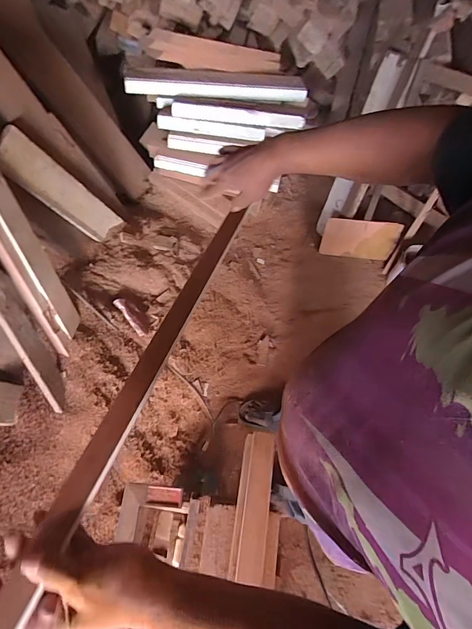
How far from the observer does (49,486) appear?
1.048m

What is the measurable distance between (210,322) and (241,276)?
28.1 cm

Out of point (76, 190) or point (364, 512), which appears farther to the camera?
point (76, 190)

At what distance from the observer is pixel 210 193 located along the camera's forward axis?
2.001 feet

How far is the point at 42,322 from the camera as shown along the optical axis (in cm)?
110.6

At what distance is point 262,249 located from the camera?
171.4 cm

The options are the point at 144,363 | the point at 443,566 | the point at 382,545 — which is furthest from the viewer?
the point at 144,363

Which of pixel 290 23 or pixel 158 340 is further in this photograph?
pixel 290 23

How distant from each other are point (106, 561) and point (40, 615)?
0.221ft

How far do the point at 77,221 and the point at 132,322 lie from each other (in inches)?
16.53

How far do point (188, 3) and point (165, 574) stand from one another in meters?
1.789

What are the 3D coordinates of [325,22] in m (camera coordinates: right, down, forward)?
(0.328, -1.063, 1.290)

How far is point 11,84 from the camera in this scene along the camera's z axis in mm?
1082

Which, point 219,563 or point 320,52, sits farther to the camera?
point 320,52

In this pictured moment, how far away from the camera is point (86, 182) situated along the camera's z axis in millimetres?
1313

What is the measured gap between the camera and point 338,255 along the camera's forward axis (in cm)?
171.5

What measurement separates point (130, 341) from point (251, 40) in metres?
1.437

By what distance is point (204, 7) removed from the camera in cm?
141.3

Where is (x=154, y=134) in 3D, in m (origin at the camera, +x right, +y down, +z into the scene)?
(-0.338, -0.743, 1.460)

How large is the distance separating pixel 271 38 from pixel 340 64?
316 mm

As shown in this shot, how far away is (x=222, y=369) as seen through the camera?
4.804ft

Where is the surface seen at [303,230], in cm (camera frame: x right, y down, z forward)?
(33.4, -42.0, 176.2)

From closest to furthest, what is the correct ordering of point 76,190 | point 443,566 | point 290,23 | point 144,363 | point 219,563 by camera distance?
point 443,566 → point 144,363 → point 219,563 → point 76,190 → point 290,23
